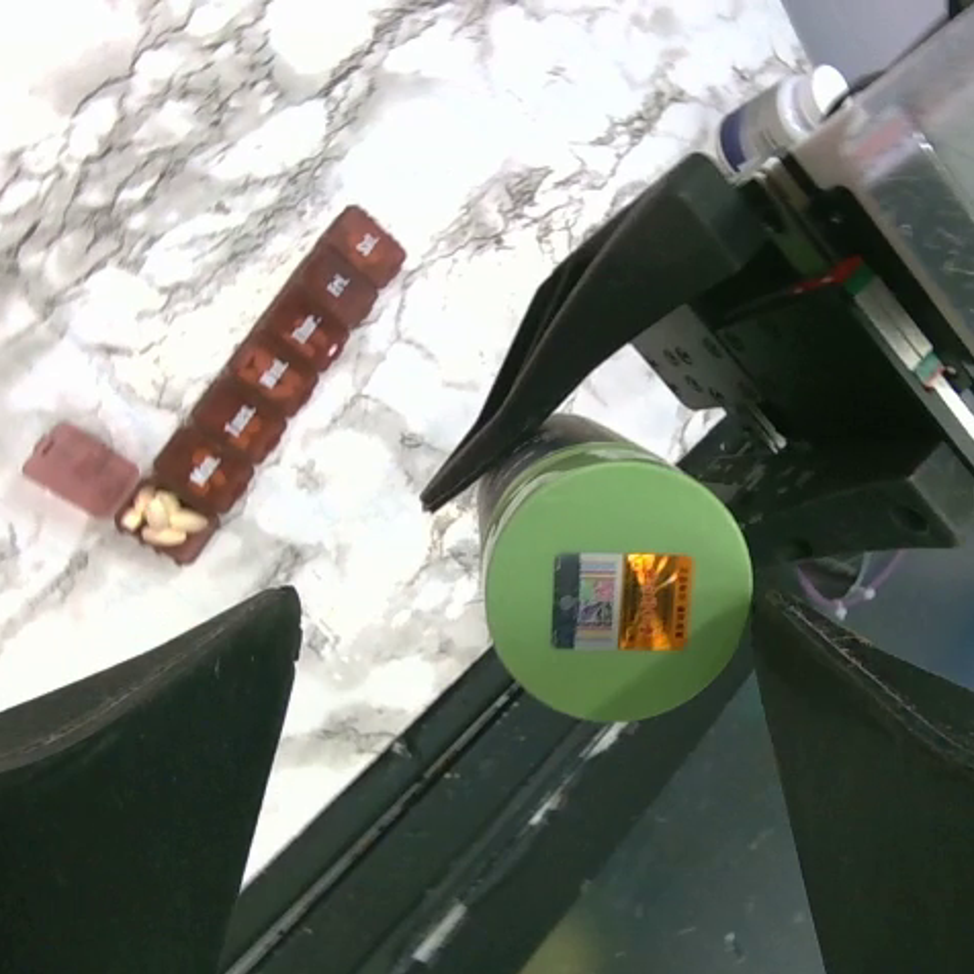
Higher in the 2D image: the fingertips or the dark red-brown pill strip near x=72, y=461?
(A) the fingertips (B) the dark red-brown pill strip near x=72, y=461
(B) the dark red-brown pill strip near x=72, y=461
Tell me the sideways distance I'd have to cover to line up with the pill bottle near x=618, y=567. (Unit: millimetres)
17 millimetres to the right
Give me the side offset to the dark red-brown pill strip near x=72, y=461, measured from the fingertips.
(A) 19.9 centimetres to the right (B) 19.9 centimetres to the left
(B) 19.9 centimetres to the left
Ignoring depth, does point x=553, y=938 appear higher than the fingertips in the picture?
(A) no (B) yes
(A) no
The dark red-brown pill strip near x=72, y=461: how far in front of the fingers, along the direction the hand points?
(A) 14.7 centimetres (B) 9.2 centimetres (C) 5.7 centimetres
(A) 14.7 centimetres
